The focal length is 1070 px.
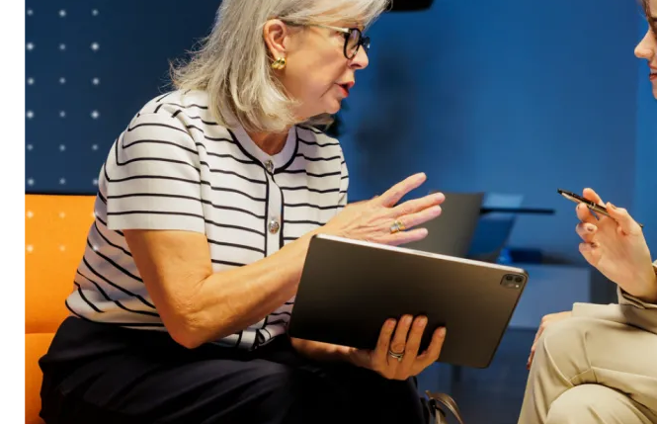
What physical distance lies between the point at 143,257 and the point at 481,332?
24.0 inches

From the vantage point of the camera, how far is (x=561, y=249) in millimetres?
8377

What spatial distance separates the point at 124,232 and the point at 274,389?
1.24ft

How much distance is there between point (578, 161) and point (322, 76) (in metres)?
6.47

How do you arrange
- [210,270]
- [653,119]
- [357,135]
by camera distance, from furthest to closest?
1. [357,135]
2. [653,119]
3. [210,270]

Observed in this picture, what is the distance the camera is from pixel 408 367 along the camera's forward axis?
1900 mm

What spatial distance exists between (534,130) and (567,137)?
276 mm

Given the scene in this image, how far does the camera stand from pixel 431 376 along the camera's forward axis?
6302mm

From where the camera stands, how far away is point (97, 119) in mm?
8362

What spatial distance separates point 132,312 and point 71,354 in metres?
0.13

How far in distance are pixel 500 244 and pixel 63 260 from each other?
527 cm

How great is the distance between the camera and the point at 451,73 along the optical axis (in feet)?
28.8

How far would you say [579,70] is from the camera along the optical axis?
27.0 feet

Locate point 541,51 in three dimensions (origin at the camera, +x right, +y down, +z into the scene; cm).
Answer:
(169, -127, 837)

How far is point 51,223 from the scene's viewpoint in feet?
7.61

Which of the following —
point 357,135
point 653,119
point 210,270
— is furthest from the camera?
point 357,135

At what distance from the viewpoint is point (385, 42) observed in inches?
358

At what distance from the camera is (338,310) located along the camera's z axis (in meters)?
1.80

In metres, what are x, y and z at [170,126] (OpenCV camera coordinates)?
(-0.28, -0.15, 1.92)

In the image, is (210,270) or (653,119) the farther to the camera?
(653,119)

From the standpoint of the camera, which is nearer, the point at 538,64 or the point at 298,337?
the point at 298,337

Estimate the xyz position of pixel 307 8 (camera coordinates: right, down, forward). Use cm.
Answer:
(-4, -39, 206)

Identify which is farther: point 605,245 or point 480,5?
point 480,5
